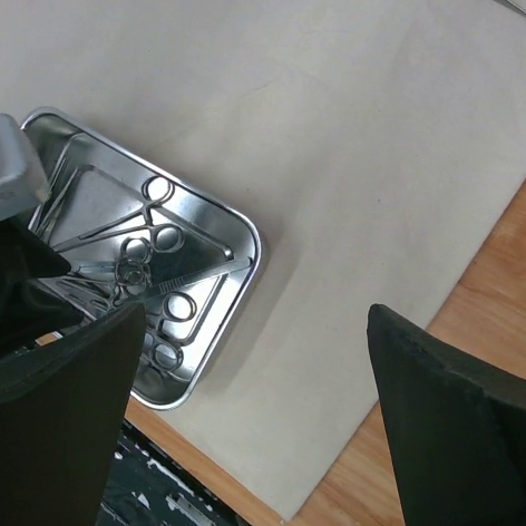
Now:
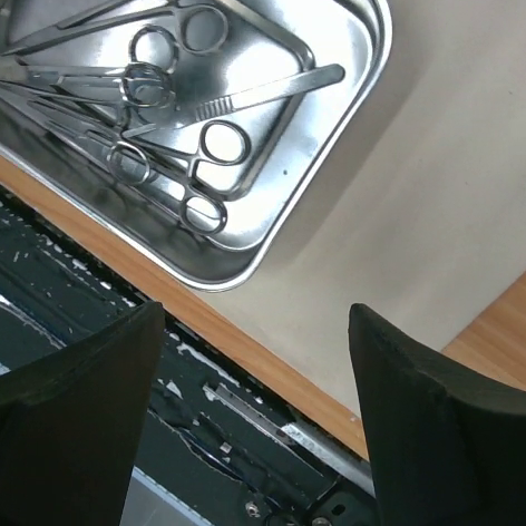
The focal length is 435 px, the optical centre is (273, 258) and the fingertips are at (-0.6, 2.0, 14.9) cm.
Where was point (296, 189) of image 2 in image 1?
[217, 337]
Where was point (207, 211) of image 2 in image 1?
[169, 354]
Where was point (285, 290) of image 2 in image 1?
[223, 411]
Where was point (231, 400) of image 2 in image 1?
[188, 510]
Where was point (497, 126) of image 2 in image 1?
[348, 292]
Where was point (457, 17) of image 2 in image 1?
[314, 228]
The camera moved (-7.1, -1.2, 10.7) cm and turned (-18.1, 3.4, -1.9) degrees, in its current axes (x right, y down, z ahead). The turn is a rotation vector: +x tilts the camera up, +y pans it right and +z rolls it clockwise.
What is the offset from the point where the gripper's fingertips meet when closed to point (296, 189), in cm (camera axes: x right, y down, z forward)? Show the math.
In image 1: (217, 337)
Lens distortion: small
Without the rotation = (217, 337) rotated by (18.1, -3.4, 1.9) degrees = (190, 196)
Disparity in x = 190 - 296 = -106 px
Pixels from centre = 190 - 273 = -83 px
Depth = (focal length · move right - pixels from centre · move ahead) / disparity = (435 · (-7.1) - (-83) · 10.7) / (-106) = (-3088.5 - (-888.1)) / (-106) = -2200.4 / (-106) = 20.8 cm
Right of the camera = (x - centre x) · depth / focal length = (296 - 273) · 20.8 / 435 = 1.1 cm
Down from the camera = (y - centre y) · depth / focal length = (189 - 258) · 20.8 / 435 = -3.3 cm
From the fingertips = (right, down, depth) - fingertips = (1.1, -3.3, 20.8) - (-0.6, 2.0, 14.9) = (1.7, -5.3, 5.9) cm
Would the fingertips close on that exact spot? no
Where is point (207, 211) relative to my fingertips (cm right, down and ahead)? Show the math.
In image 1: (169, 354)
Lens distortion: small
Without the rotation = (169, 354) rotated by (18.1, -3.4, 1.9) degrees = (142, 211)
Disparity in x = 142 - 207 = -65 px
Pixels from centre = 142 - 273 = -131 px
Depth = (focal length · move right - pixels from centre · move ahead) / disparity = (435 · (-7.1) - (-131) · 10.7) / (-65) = (-3088.5 - (-1401.7)) / (-65) = -1686.8 / (-65) = 26.0 cm
Right of the camera = (x - centre x) · depth / focal length = (207 - 273) · 26.0 / 435 = -3.9 cm
Down from the camera = (y - centre y) · depth / focal length = (211 - 258) · 26.0 / 435 = -2.8 cm
From the fingertips = (right, down, depth) - fingertips = (-3.9, -2.8, 26.0) - (-0.6, 2.0, 14.9) = (-3.3, -4.8, 11.1) cm
Would the fingertips close on that exact spot? no
